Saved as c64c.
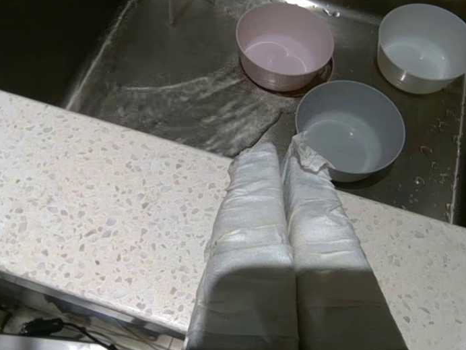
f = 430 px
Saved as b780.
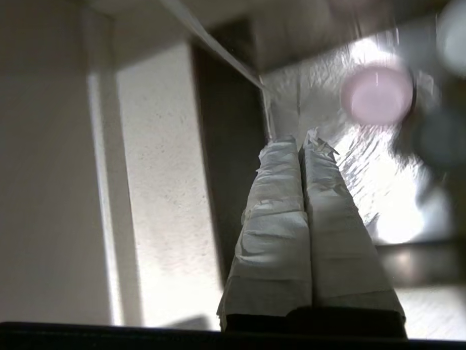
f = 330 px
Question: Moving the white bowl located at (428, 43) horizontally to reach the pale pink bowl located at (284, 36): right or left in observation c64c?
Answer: left

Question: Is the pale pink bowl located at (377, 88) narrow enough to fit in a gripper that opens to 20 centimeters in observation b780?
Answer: yes

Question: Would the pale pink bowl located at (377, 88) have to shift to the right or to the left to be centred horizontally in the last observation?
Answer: left

